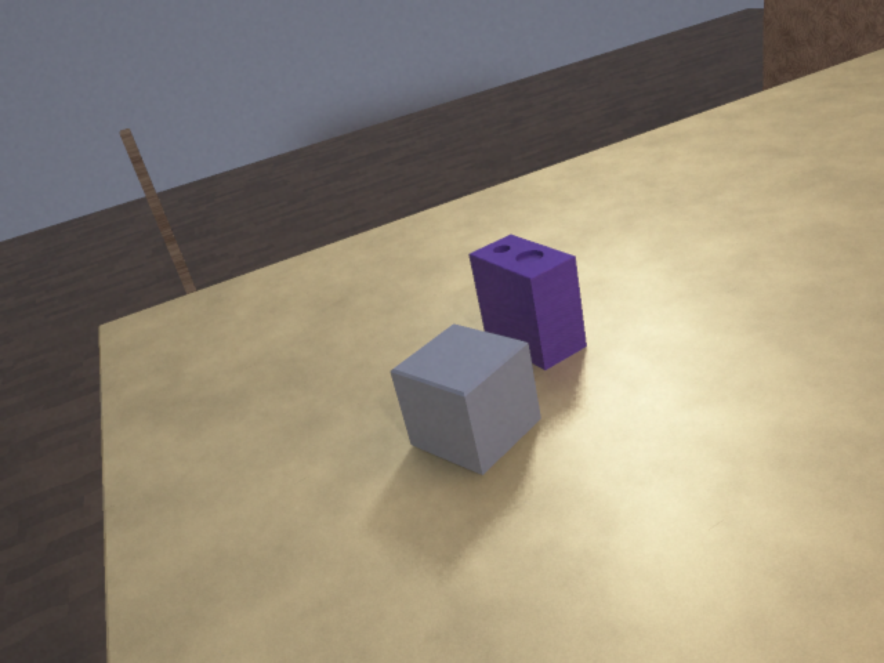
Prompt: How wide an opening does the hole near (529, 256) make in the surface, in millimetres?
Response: 17 millimeters

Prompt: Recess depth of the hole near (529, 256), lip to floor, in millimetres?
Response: 3 millimeters

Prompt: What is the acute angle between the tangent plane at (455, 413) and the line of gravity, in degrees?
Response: 0°

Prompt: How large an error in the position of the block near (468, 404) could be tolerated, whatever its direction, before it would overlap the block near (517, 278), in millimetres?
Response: 42 millimeters

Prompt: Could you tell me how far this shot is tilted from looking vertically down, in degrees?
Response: 61°

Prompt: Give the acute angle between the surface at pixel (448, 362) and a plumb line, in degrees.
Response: 90°

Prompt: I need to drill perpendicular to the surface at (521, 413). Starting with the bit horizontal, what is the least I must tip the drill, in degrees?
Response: 0°

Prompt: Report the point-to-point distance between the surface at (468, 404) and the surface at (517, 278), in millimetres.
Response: 104 millimeters

